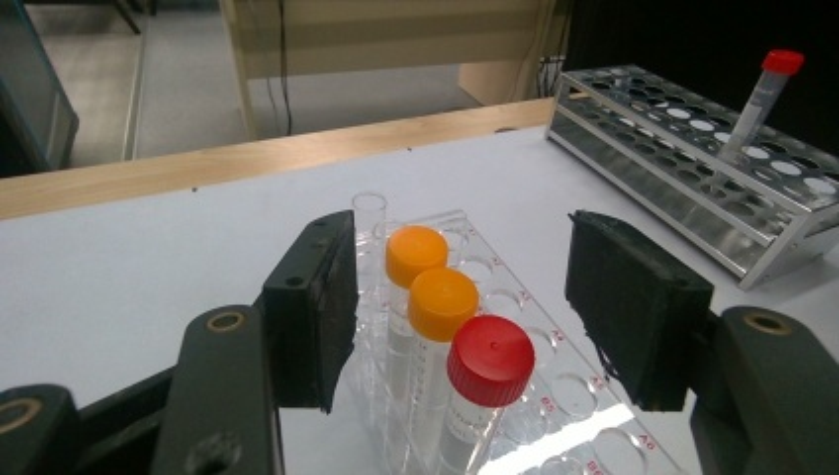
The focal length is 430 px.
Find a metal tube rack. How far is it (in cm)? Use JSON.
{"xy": [750, 204], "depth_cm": 30.4}
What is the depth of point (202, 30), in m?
2.874
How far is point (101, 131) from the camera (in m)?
1.738
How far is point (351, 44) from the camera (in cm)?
147.2
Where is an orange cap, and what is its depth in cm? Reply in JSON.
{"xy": [444, 291], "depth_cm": 12.6}
